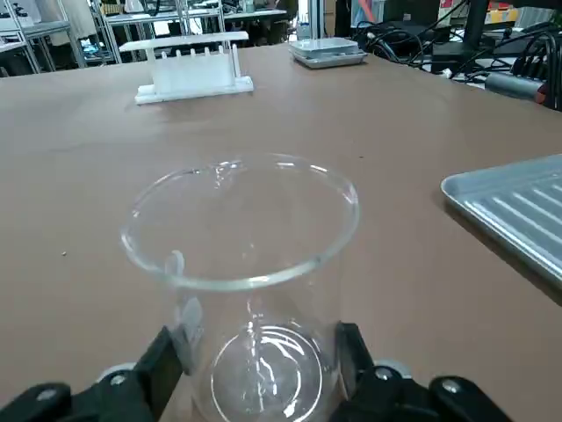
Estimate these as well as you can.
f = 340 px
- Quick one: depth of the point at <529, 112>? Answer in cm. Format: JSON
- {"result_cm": 45.3}
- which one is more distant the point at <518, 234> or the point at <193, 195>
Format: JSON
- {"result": "point at <518, 234>"}
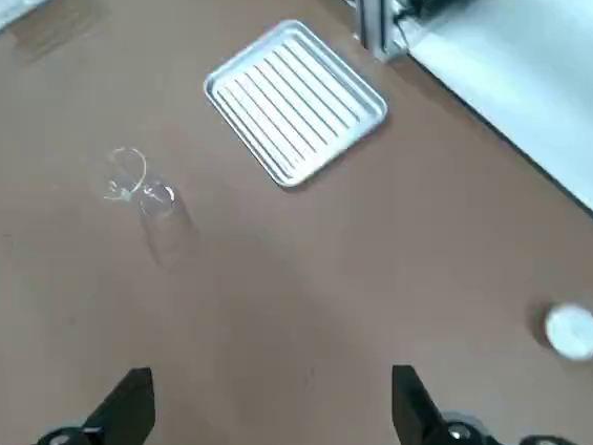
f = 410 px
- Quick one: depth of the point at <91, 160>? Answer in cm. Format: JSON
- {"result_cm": 69.0}
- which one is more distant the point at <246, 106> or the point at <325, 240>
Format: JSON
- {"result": "point at <246, 106>"}
